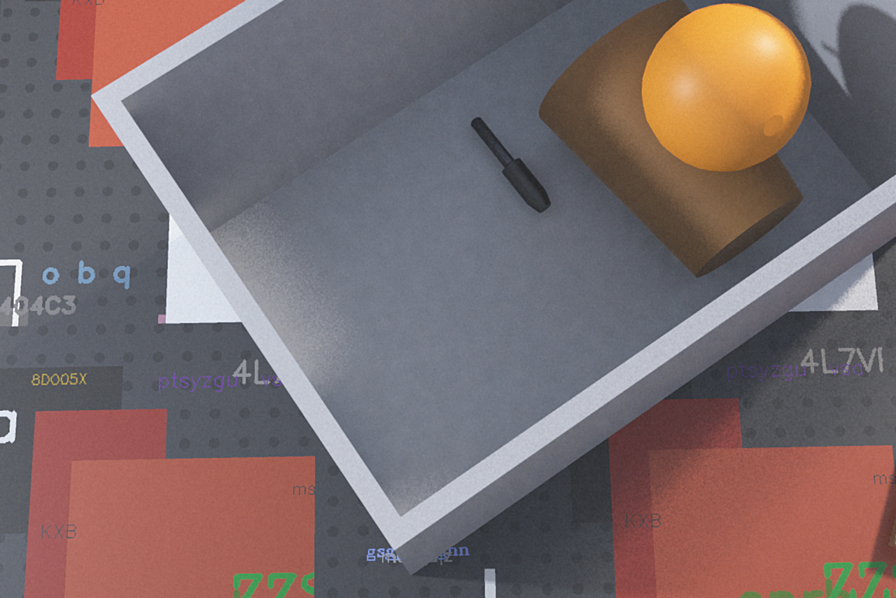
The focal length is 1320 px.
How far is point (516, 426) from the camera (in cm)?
62.1
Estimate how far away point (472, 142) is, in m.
0.658
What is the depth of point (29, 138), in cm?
66.3
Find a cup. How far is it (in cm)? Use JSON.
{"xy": [642, 166], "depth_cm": 58.4}
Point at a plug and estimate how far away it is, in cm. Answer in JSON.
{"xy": [514, 169], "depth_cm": 64.2}
